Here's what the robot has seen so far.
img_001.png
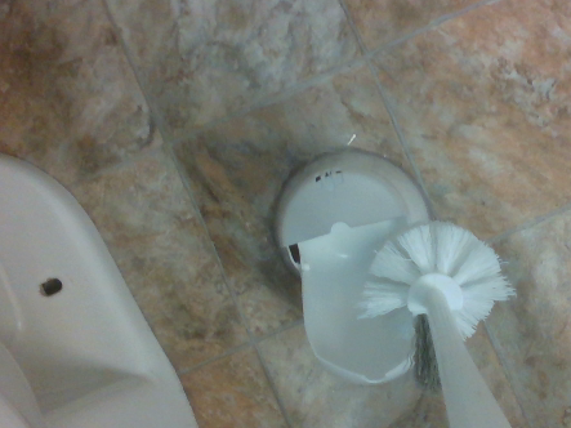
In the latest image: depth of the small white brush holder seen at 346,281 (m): 0.597
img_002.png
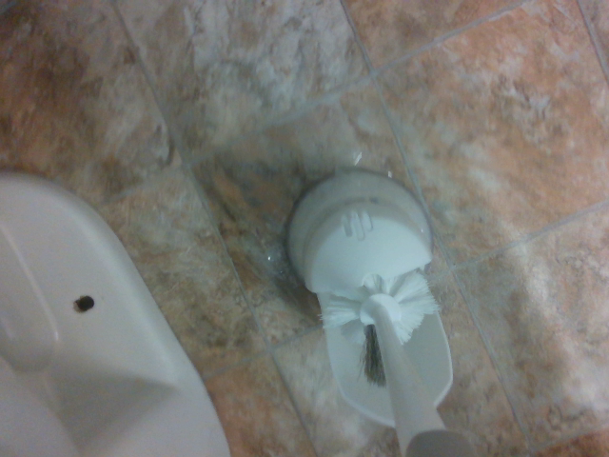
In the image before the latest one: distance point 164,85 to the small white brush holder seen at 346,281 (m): 0.262
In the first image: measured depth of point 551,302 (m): 0.679
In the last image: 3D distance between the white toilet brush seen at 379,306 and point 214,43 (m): 0.325
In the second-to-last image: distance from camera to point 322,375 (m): 0.707
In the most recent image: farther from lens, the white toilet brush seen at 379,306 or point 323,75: point 323,75
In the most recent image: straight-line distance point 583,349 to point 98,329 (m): 0.473
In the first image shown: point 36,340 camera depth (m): 0.717
